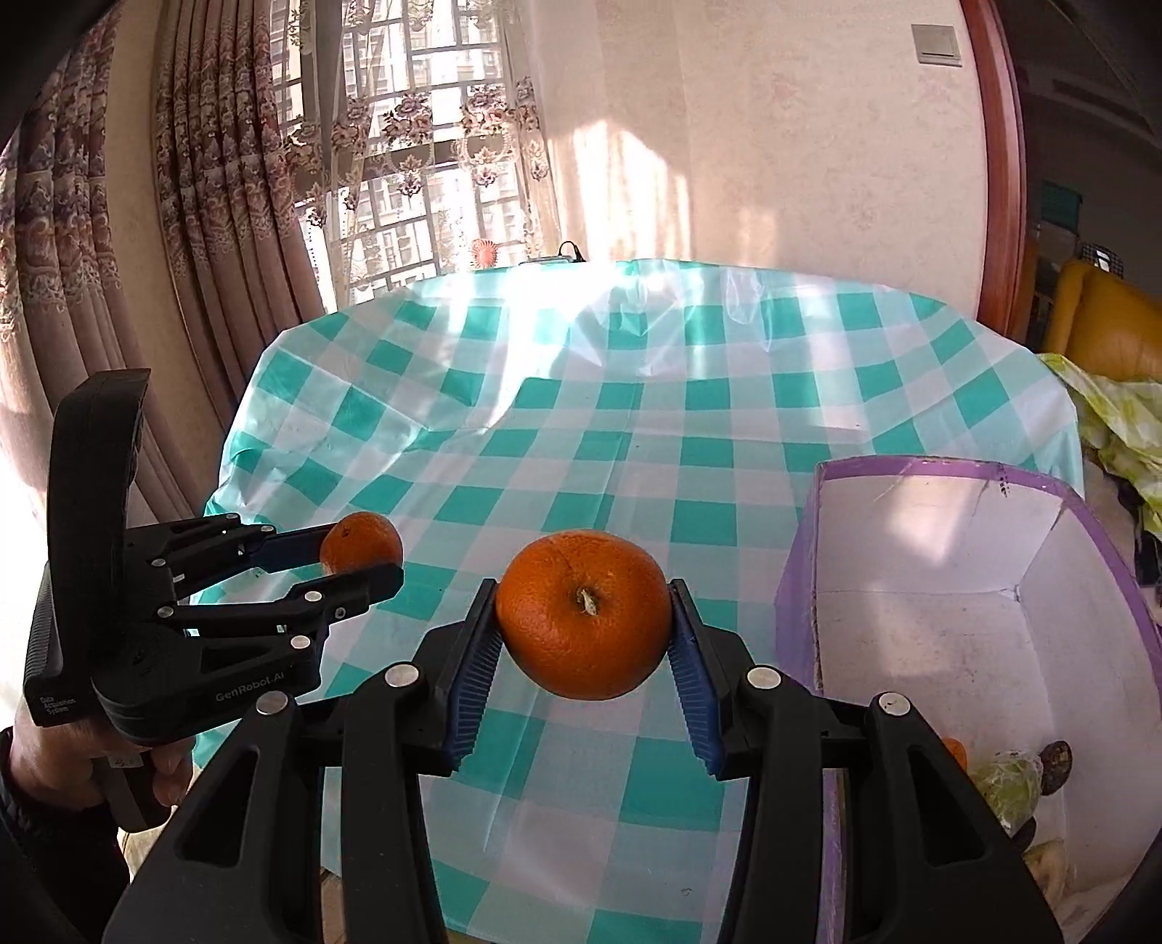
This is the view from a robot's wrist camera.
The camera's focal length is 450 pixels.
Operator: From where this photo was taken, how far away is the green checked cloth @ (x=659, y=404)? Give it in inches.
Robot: Approx. 21.8 in
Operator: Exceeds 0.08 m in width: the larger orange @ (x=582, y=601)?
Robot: No
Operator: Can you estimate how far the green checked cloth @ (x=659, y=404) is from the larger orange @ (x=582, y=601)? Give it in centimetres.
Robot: Approx. 48.5 cm
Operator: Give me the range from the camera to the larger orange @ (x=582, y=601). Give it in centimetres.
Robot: Approx. 9.5 cm
